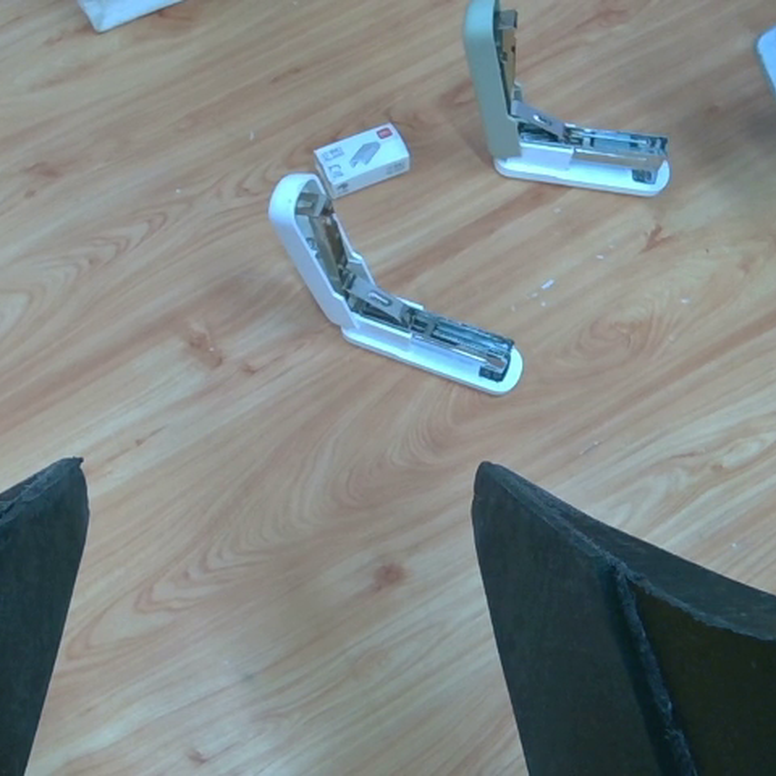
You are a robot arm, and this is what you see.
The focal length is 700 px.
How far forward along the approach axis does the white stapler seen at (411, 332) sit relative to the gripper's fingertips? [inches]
7.5
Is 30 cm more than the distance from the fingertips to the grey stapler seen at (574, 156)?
No.
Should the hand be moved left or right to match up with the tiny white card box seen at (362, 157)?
right
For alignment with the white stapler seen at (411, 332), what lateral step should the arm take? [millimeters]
right by 71
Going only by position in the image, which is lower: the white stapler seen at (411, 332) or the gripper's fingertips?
The gripper's fingertips.
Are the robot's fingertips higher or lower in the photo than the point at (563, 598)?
Higher.
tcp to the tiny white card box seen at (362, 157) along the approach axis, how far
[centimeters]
31.5
